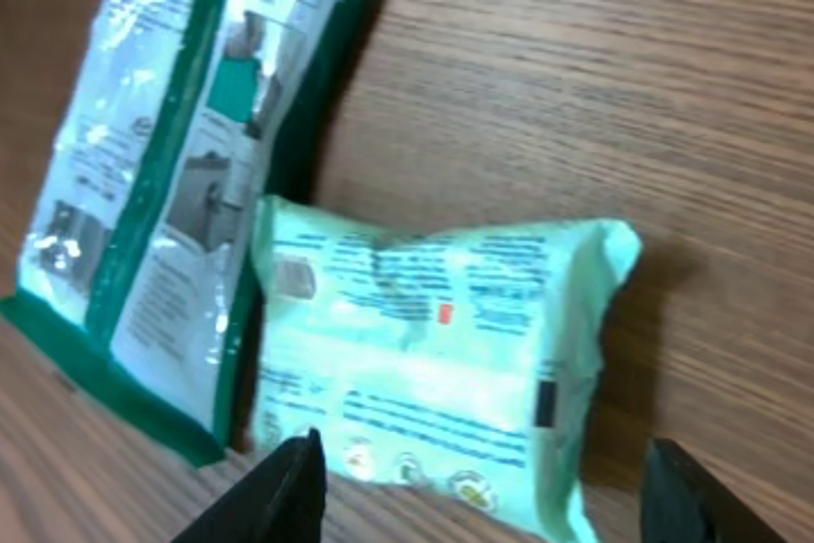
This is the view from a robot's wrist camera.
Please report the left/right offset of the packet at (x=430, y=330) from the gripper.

left by 0.5 in

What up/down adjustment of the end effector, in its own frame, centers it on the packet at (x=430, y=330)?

down by 1.3 in

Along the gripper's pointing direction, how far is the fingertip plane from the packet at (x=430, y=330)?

about 3.1 in

